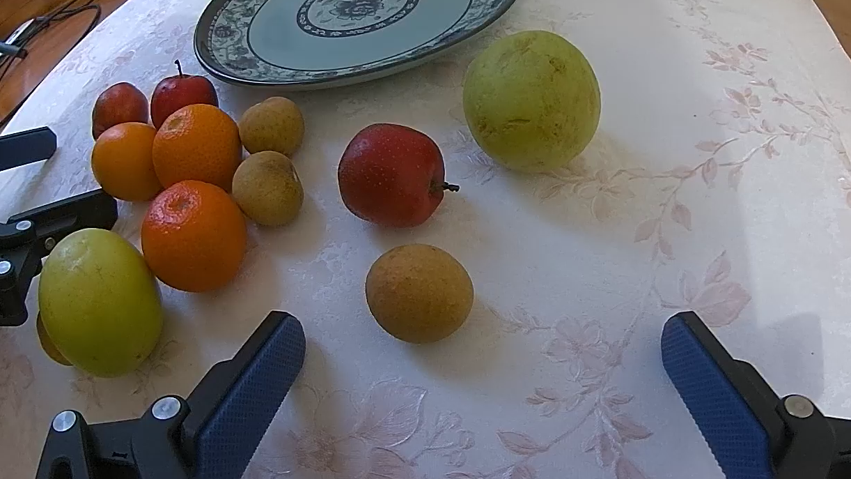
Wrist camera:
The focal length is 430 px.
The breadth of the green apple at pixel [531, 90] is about 0.042 m.
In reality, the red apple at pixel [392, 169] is 0.031 m wide.
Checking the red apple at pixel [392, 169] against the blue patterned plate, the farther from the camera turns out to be the blue patterned plate.
